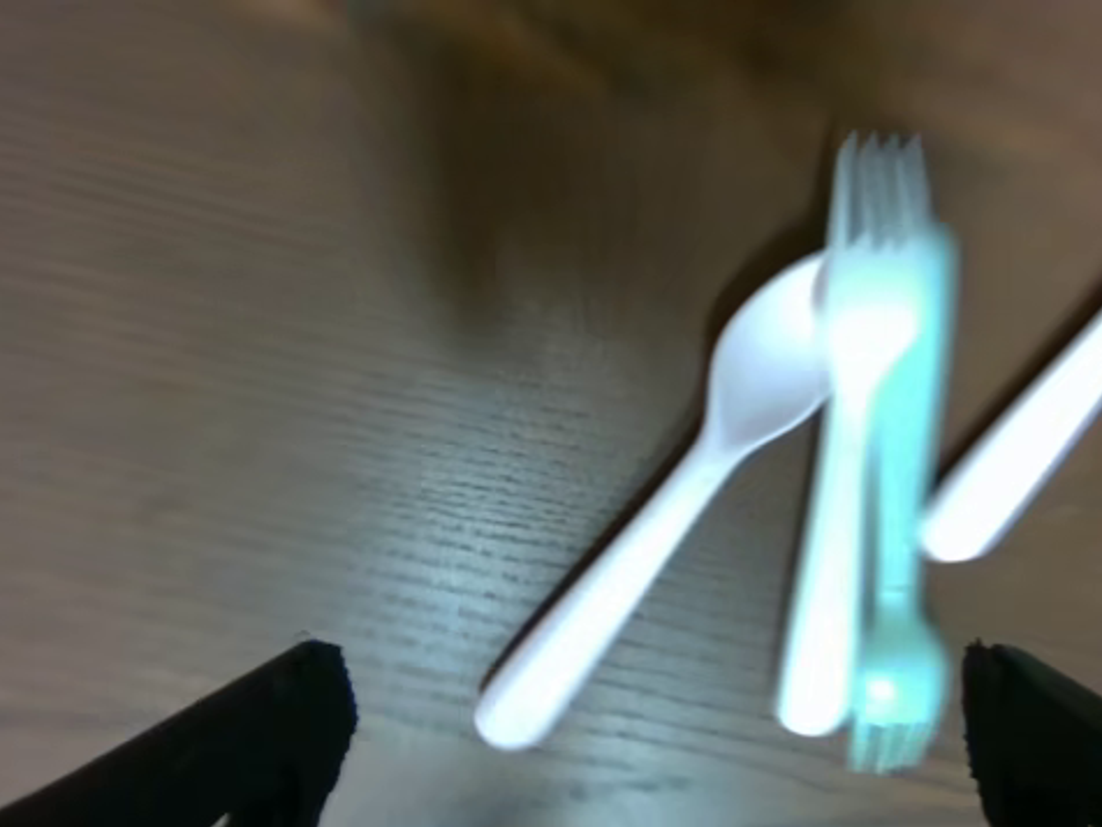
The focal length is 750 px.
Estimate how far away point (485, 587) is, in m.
0.20
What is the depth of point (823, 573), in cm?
20.5
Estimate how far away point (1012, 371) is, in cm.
20.3
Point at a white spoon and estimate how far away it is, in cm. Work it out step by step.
Position in the image: (769, 374)
Edges: (519, 746), (813, 305)
Size in pixels = √((813 − 519)² + (746 − 305)²) = 530 px
Real size ≈ 14.3 cm
Distance = focal length × real size / size in pixels = 750 × 14.3 / 530 = 20.2 cm
